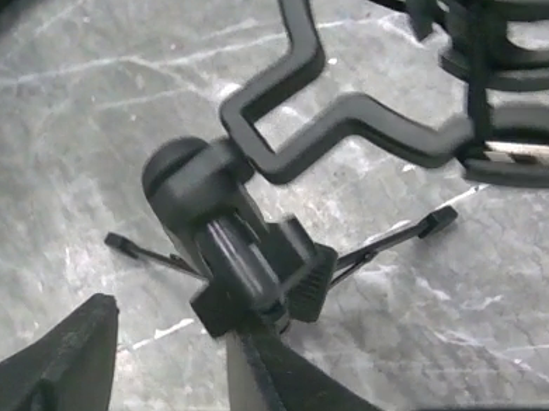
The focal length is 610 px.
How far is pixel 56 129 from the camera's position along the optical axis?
36.2cm

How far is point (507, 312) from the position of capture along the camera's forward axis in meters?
0.314

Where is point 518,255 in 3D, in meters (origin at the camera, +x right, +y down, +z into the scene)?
(0.120, 0.026, 0.321)

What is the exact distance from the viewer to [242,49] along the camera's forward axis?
364mm

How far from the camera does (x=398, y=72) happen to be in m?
0.352

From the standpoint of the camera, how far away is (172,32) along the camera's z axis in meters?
0.372

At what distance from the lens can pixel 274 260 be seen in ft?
0.415

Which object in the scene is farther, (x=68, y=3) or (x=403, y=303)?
(x=68, y=3)

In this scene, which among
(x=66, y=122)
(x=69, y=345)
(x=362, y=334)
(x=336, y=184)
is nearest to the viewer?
(x=69, y=345)

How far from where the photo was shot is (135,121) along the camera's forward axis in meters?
0.359

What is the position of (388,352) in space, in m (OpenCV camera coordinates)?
(0.056, 0.074, 0.313)

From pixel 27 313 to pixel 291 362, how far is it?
27.8 cm

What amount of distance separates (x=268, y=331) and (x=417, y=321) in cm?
21.7

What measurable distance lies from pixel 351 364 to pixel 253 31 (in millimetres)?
198

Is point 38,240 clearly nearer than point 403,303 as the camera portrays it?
No

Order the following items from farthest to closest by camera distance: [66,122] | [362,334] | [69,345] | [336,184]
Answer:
[66,122], [336,184], [362,334], [69,345]

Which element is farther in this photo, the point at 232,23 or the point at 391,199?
the point at 232,23

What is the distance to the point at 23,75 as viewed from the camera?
374mm

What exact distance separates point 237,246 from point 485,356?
0.222 metres

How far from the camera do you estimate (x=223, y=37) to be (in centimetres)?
36.8

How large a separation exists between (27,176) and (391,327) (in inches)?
8.91

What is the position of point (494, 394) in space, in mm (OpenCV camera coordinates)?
(105, 91, 304)

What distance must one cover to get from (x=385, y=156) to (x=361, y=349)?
10.4 centimetres
